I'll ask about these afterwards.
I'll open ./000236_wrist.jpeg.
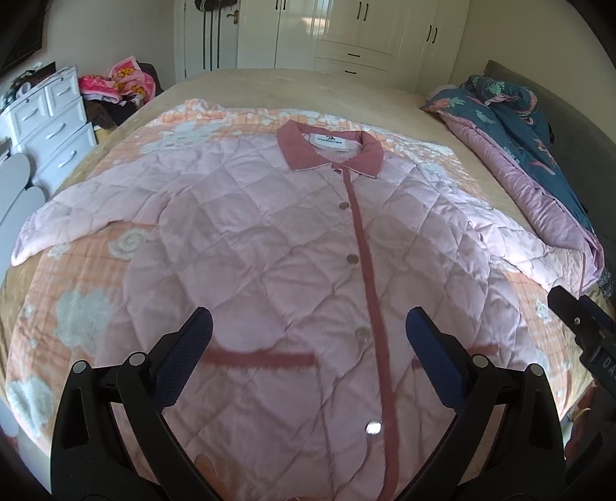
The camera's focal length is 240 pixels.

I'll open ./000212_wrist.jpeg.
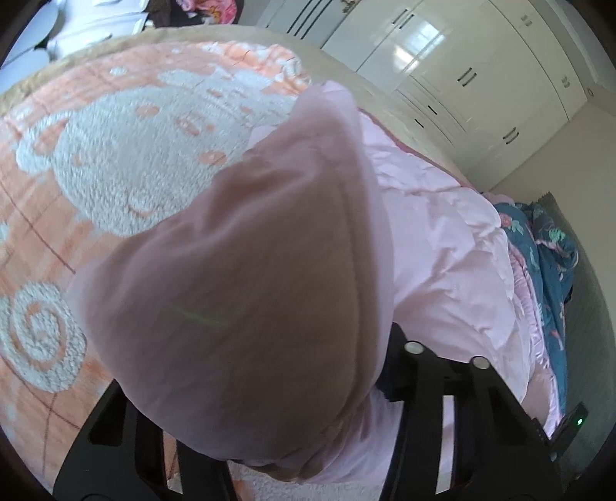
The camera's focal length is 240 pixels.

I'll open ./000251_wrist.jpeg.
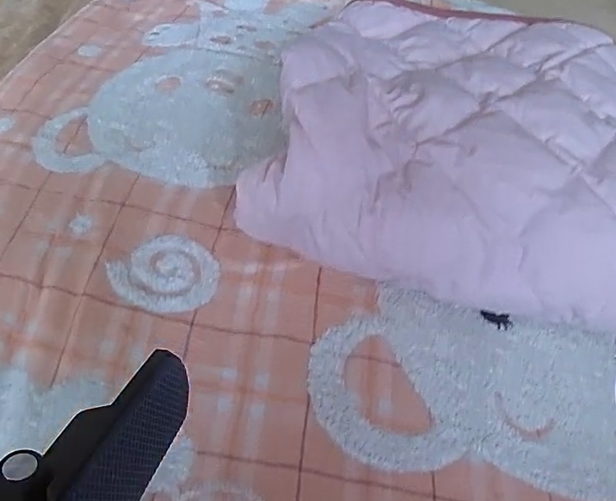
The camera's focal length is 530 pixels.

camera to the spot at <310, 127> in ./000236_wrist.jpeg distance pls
~509 mm

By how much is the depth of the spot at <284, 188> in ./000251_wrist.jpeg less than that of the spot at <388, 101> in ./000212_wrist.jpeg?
673 mm

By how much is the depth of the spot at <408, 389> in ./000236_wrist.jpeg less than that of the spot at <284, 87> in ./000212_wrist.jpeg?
145 mm

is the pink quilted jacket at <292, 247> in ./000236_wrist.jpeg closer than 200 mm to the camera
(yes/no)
No

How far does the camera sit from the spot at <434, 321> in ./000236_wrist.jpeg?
~243 mm

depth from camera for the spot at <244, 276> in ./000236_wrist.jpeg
~252 mm

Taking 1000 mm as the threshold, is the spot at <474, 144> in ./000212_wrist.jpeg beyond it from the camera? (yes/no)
Yes

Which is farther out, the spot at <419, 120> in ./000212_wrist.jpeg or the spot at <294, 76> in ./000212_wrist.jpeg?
The spot at <419, 120> in ./000212_wrist.jpeg

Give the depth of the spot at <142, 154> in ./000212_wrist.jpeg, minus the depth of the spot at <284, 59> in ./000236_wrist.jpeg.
-1715 mm

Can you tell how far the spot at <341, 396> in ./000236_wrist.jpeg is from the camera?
~180 mm

